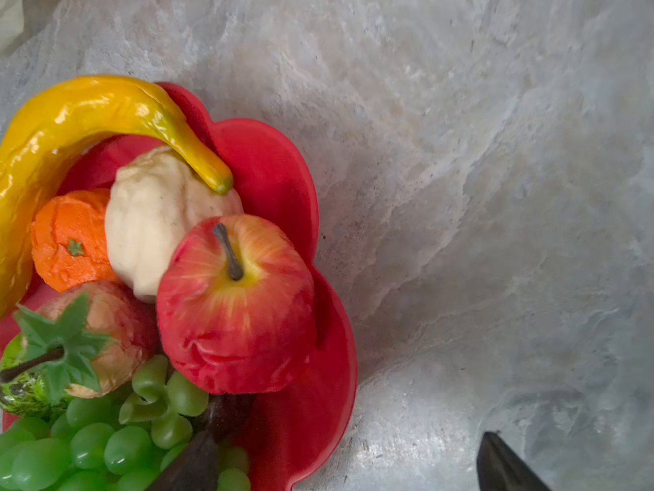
(1) Find the true width of the red stemmed fruit. Reply in plain English.
Solution: The red stemmed fruit: about 5.6 centimetres.
(2) Who's farther from the camera here, the red plate or the red stemmed fruit? Reply in plain English.
Solution: The red plate.
